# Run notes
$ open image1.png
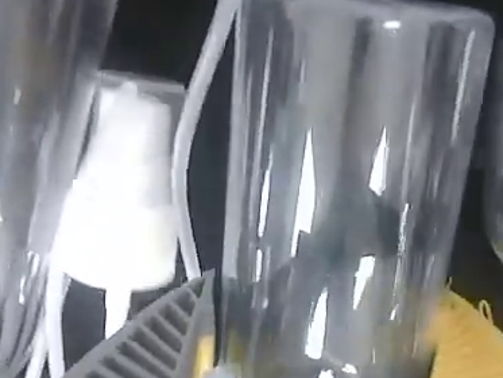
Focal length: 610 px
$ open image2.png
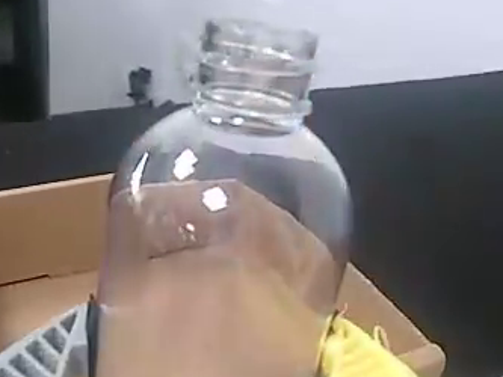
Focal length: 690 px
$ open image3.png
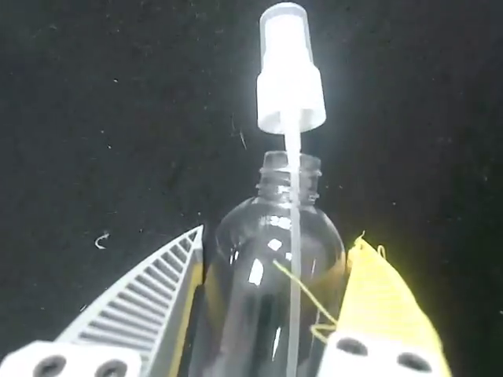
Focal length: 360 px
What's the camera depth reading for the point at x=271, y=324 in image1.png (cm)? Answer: Approximately 12.7 cm.
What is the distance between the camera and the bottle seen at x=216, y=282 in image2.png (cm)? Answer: Its depth is about 10.2 cm.
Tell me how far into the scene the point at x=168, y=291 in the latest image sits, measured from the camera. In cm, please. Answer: It's roughly 9.7 cm from the lens.
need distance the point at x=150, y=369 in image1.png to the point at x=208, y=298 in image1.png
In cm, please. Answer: 2.7 cm or so.
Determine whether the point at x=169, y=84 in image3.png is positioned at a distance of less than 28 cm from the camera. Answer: Yes
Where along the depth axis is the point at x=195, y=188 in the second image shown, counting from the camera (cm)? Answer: Looks like 10.1 cm.
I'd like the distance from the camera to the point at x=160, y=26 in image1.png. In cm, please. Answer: 14.2 cm or so.
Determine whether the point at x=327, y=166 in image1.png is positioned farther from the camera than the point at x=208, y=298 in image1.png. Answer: No
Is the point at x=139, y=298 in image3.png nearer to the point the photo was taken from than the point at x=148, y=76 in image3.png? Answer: Yes
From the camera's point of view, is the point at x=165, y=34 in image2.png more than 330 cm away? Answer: No
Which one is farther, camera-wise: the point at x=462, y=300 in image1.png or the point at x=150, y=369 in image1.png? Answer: That's the point at x=462, y=300 in image1.png.
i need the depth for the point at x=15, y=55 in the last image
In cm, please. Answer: Maybe 15.8 cm.
